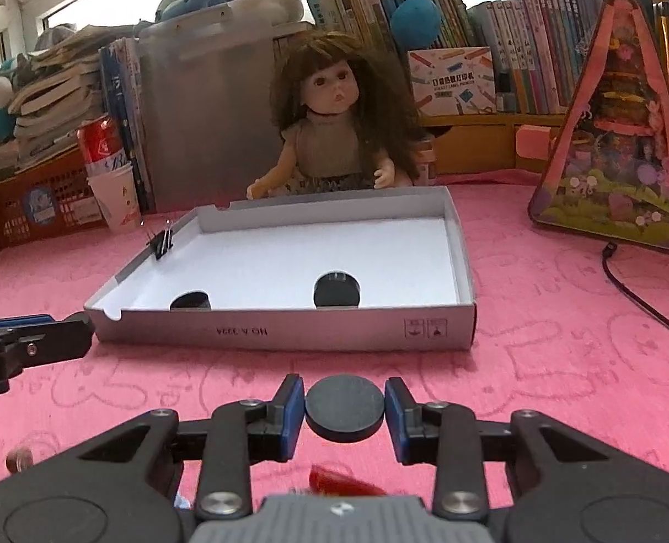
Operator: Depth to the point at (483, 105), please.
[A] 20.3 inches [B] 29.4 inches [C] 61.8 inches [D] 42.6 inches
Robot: A
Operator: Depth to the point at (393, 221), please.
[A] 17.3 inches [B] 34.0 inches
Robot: A
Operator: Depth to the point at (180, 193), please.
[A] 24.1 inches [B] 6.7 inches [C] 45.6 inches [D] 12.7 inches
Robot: A
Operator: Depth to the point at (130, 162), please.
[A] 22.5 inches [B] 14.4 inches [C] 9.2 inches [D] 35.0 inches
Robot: A
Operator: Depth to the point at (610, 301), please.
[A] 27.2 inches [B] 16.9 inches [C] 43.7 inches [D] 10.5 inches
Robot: D
